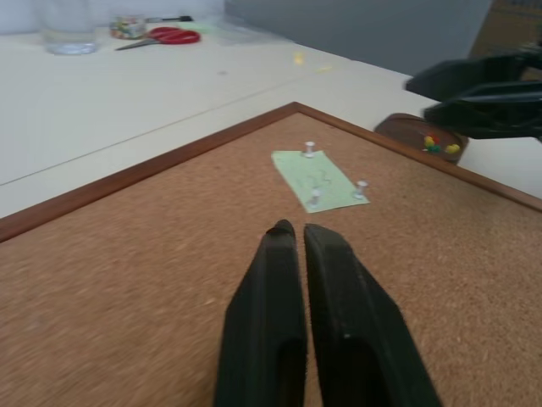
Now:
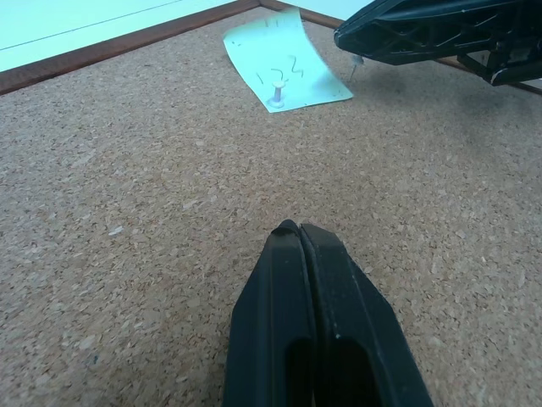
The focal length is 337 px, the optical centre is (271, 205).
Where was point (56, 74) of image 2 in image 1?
[154, 173]
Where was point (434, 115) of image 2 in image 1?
[432, 220]
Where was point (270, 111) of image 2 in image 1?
[308, 212]
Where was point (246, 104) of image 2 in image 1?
[290, 205]
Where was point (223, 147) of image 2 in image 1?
hidden
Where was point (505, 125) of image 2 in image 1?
[487, 230]
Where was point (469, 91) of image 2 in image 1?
[461, 199]
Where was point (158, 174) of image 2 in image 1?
[232, 259]
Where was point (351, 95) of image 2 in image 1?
[368, 201]
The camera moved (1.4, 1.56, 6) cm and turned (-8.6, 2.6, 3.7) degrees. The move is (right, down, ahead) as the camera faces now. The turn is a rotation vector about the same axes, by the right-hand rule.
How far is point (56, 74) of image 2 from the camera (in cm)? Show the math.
Same point in image 1: (154, 173)
Lens distortion: small
Corrected for the turn = (154, 173) rotated by (8.6, -2.6, -3.7) degrees = (130, 128)
Disparity in x = 130 - 56 = 74 px
Pixels from centre = 130 - 271 = -141 px
Depth = (focal length · move right - pixels from centre · move ahead) / disparity = (337 · 1.4 - (-141) · 6) / 74 = (471.8 - (-846)) / 74 = 1317.8 / 74 = 17.8 cm
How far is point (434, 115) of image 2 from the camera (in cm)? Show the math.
Same point in image 1: (432, 220)
Lens distortion: small
Corrected for the turn = (432, 220) rotated by (8.6, -2.6, -3.7) degrees = (414, 160)
Disparity in y = 160 - 115 = 45 px
Pixels from centre = 160 - 205 = -45 px
Depth = (focal length · move down - pixels from centre · move ahead) / disparity = (337 · 1.56 - (-45) · 6) / 45 = (525.72 - (-270)) / 45 = 795.72 / 45 = 17.7 cm
